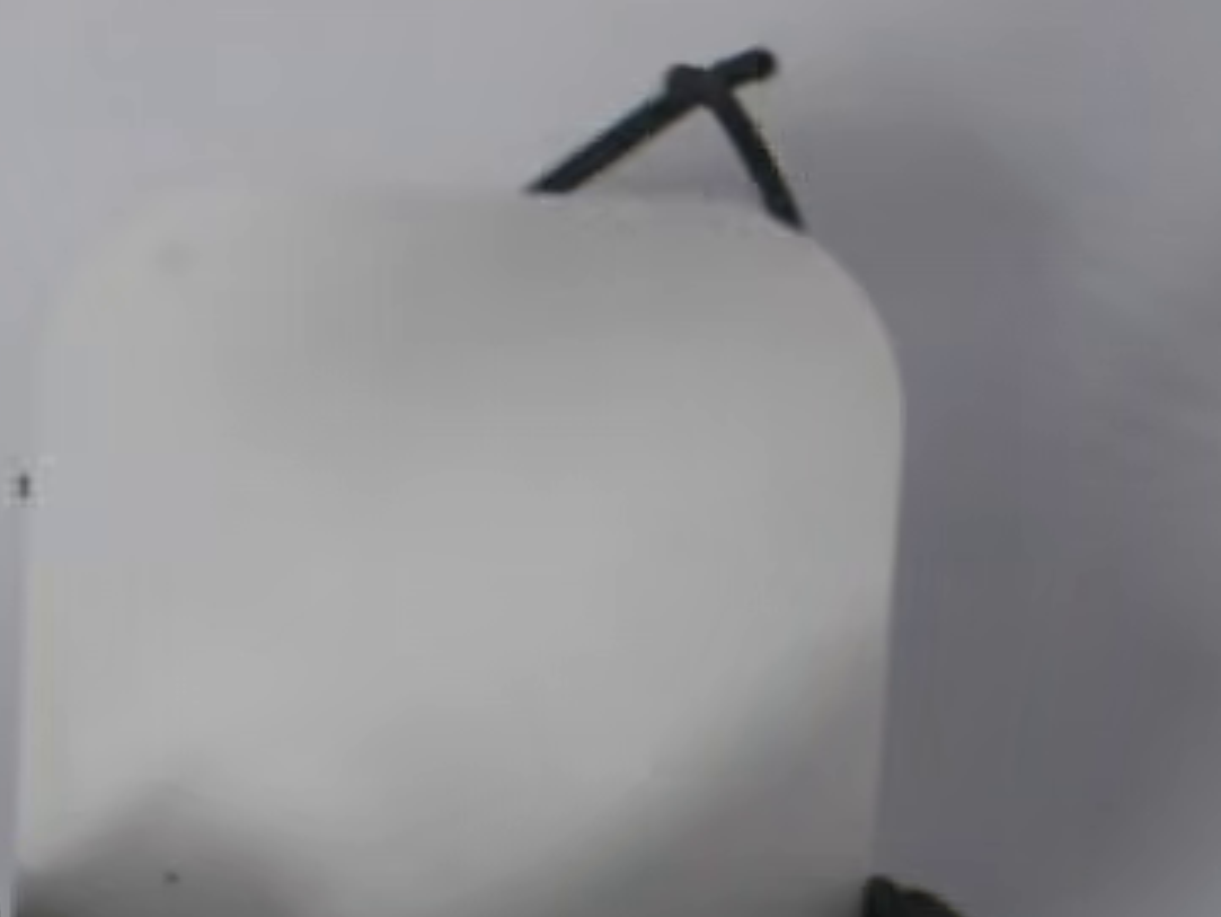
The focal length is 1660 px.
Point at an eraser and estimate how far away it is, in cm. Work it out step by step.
Position in the image: (451, 759)
Opposite edges: (20, 853), (862, 879)
Apparent size = √((862 - 20)² + (879 - 853)²) = 842 px
Actual size ≈ 5.7 cm
Depth = focal length · actual size / apparent size = 1660 · 5.7 / 842 = 11.2 cm
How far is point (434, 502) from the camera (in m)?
0.109
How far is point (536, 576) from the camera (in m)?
0.109
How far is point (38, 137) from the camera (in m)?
0.236
